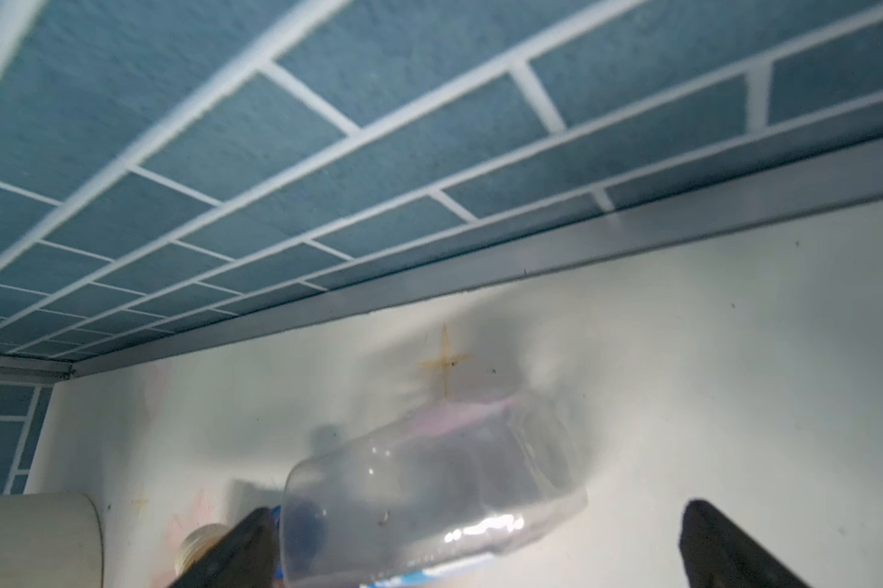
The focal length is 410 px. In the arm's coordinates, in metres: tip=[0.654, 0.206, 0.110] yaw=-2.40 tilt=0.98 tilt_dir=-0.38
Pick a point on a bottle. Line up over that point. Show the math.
Bottle: at (434, 495)
Where the gripper would land: (590, 500)
Error right in the picture: about -0.036 m
Error up in the picture: about 0.003 m
Picture right, in the arm's axes = (cos(yaw), sin(yaw)) = (cos(-2.40), sin(-2.40)) = (-0.737, -0.675)
Picture up, in the arm's axes = (-sin(yaw), cos(yaw)) = (0.675, -0.737)
Move = error right * picture right + error up * picture up = -0.036 * (-0.737, -0.675) + 0.003 * (0.675, -0.737) = (0.029, 0.022) m
New position = tip + move = (0.654, 0.206) + (0.029, 0.022) = (0.683, 0.228) m
Distance to move = sqrt(0.029^2 + 0.022^2) = 0.036 m
Already lined up (within 0.02 m)? 0.036 >= 0.02, so no
